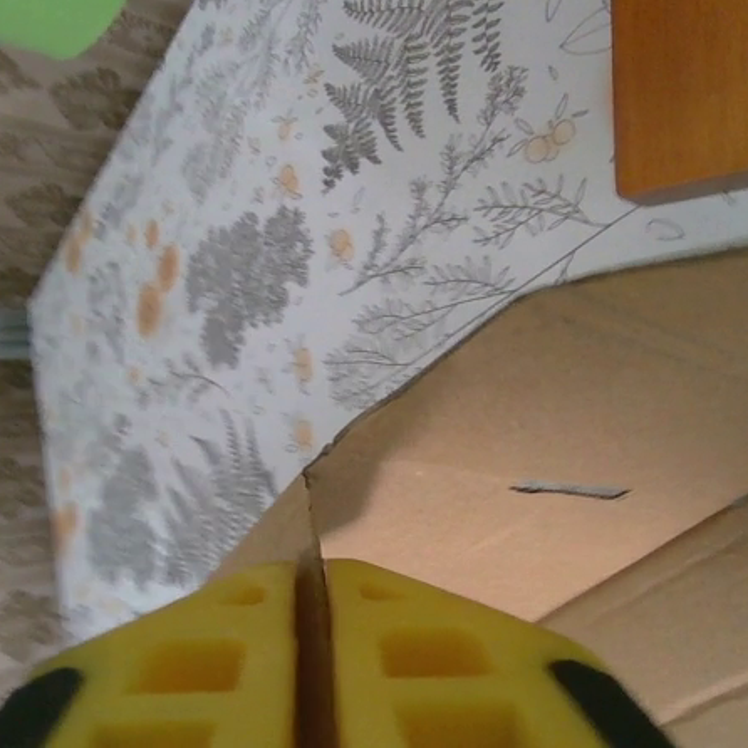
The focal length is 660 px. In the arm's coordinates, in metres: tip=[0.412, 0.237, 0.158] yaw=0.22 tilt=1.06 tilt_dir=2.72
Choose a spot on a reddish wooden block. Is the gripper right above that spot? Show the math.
Reddish wooden block: at (720, 61)
Going straight down, the gripper lands at: (728, 506)
Error right in the picture ~ 0.014 m
Error up in the picture ~ 0.114 m
Picture right, in the arm's axes = (cos(yaw), sin(yaw)) = (cos(0.22), sin(0.22)) = (0.976, 0.218)
Picture up, in the arm's axes = (-sin(yaw), cos(yaw)) = (-0.218, 0.976)
Move = error right * picture right + error up * picture up = 0.014 * (0.976, 0.218) + 0.114 * (-0.218, 0.976) = (-0.011, 0.114) m
New position = tip + move = (0.412, 0.237) + (-0.011, 0.114) = (0.401, 0.351) m
Distance to move = sqrt((-0.011)**2 + 0.114**2) = 0.115 m
Lined up (within 0.02 m)? 0.115 >= 0.02, so no
